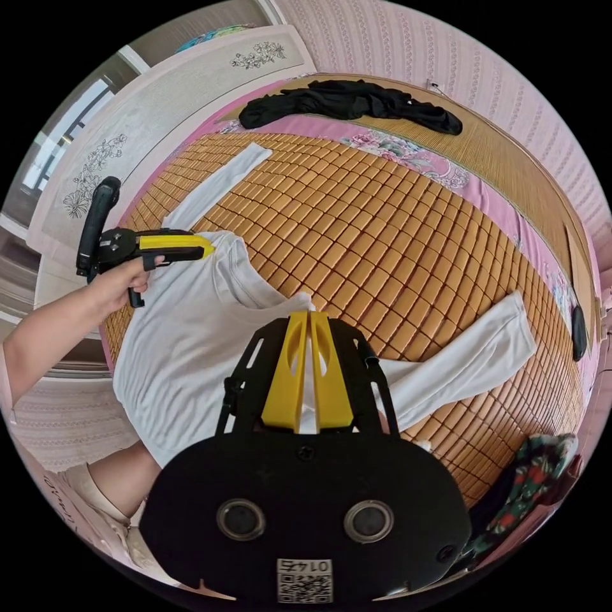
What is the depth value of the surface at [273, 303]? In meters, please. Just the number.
0.255
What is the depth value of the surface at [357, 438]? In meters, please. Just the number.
0.047
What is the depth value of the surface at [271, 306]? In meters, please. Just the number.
0.253
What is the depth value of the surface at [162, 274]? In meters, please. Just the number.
0.317
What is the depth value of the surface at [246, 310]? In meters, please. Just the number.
0.261
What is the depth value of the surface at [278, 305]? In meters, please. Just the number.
0.249
